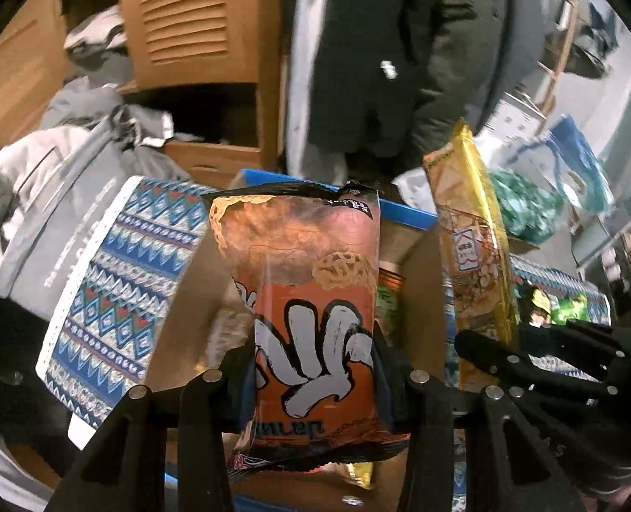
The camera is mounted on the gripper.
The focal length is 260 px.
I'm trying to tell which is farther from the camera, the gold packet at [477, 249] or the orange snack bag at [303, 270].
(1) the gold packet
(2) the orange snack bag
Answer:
1
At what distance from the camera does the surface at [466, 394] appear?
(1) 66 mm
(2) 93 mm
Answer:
1
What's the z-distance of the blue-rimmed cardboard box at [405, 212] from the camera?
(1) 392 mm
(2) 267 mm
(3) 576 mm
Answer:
2
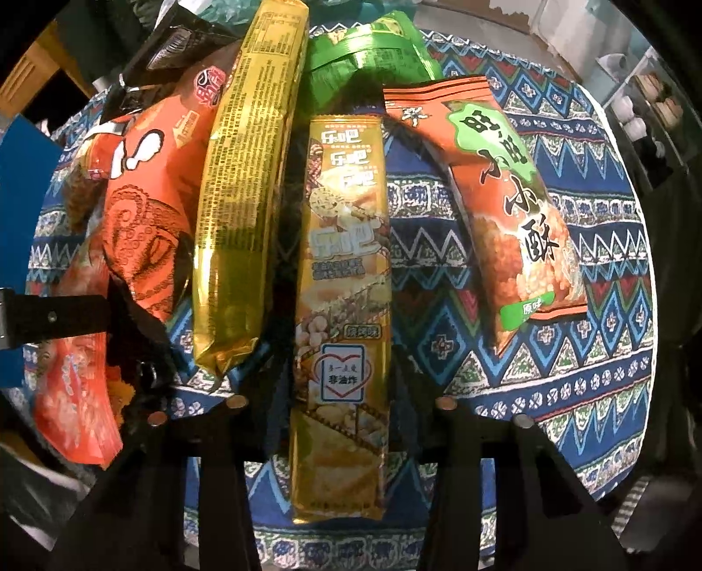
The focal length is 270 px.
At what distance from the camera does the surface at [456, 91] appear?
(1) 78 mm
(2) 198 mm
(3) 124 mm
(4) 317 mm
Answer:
3
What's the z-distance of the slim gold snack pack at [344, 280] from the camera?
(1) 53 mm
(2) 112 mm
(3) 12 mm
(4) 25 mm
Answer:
2
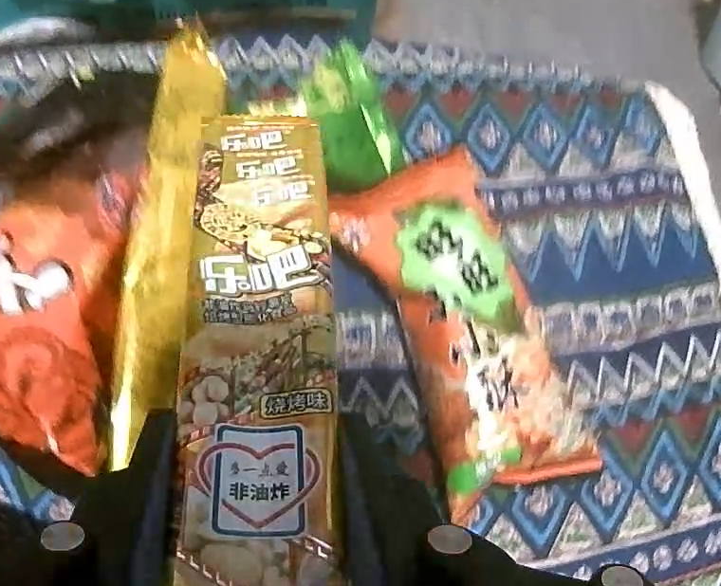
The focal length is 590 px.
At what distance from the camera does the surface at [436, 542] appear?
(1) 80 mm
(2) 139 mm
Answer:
1
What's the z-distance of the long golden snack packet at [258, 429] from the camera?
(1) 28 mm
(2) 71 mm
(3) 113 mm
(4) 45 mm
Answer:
3
